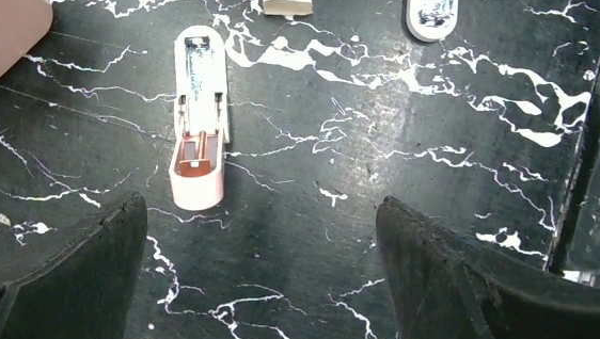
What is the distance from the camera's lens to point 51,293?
8.2 centimetres

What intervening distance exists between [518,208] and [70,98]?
10.41 inches

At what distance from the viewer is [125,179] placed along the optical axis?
9.92 inches

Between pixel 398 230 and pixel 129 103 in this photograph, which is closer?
pixel 398 230

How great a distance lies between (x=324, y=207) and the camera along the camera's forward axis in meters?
0.265

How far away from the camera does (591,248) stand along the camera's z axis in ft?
0.939

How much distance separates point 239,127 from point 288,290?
0.096m

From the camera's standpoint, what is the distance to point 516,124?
278mm

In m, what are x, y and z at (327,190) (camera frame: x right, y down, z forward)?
(0.015, 0.012, 0.265)

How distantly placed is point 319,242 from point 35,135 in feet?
0.558

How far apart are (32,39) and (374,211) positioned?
208 millimetres

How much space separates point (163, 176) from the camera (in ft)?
0.834

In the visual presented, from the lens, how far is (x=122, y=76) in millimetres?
251

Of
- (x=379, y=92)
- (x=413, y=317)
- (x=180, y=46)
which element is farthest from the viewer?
(x=379, y=92)

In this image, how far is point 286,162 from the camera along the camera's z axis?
26.3 cm

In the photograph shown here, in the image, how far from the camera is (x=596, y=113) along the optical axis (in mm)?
286

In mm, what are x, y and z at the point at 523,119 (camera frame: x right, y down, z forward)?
(131, -29, 279)

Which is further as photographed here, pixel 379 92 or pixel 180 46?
pixel 379 92

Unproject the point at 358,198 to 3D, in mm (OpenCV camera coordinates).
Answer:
(33, 16, 268)

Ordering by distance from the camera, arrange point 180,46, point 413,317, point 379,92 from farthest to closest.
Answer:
point 379,92 > point 180,46 > point 413,317

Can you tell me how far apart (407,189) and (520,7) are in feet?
0.421

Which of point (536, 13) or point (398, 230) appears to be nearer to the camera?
point (398, 230)

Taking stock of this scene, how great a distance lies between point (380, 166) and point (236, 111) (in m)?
0.088
